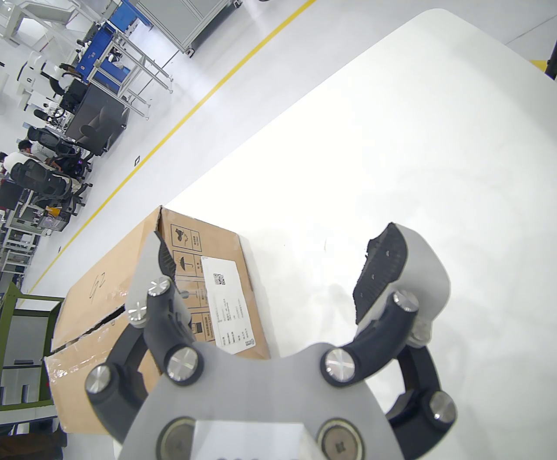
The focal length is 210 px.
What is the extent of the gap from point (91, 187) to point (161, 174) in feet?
8.63

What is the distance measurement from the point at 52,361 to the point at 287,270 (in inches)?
15.36

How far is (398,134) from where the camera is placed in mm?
286

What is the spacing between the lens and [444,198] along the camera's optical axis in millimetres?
237

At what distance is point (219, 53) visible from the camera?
7.245 ft

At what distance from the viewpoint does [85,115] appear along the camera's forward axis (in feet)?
10.36

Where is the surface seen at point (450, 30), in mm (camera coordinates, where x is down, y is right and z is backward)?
(-292, 279, -276)

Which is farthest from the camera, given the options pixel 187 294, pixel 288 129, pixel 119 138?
pixel 119 138

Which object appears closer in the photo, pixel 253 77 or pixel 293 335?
pixel 293 335

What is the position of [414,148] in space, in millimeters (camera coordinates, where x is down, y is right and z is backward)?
(-98, 197, -269)

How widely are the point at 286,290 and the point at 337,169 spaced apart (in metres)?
0.21

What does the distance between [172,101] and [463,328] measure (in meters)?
3.24

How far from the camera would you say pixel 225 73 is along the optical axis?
1.99 m

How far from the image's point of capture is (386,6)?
3.642 feet

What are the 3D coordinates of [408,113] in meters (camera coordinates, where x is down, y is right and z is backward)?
(-0.155, 0.201, -0.285)

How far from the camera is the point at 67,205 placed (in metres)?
3.46

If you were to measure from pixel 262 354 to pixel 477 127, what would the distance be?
41.0 cm

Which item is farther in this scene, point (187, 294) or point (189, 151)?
point (189, 151)

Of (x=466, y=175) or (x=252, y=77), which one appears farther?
(x=252, y=77)

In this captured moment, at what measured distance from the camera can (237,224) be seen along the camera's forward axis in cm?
41.6

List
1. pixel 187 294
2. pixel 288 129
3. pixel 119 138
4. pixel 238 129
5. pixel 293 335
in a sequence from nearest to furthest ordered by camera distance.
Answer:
pixel 187 294 < pixel 293 335 < pixel 288 129 < pixel 238 129 < pixel 119 138

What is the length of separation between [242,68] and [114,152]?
9.475ft

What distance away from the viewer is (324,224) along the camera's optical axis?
1.036 feet
